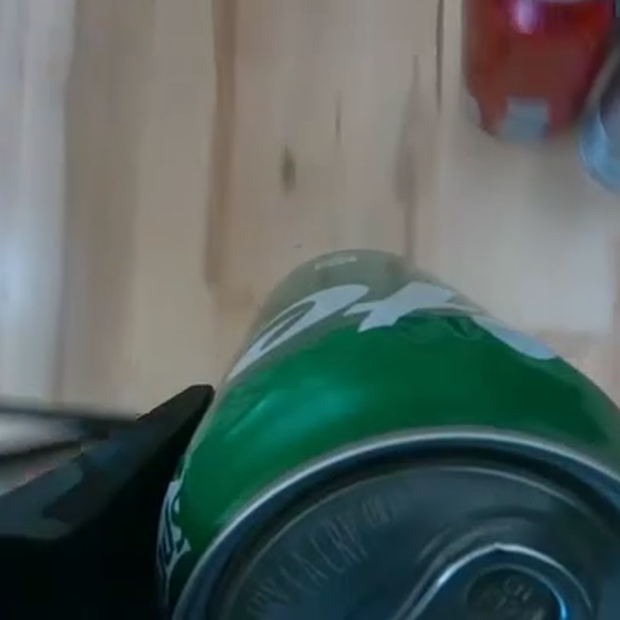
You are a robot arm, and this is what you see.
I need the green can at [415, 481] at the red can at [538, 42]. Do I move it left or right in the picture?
right
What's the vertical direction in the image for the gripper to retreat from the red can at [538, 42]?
down
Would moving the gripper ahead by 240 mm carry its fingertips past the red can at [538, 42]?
yes
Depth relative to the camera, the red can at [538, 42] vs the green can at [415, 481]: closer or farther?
farther
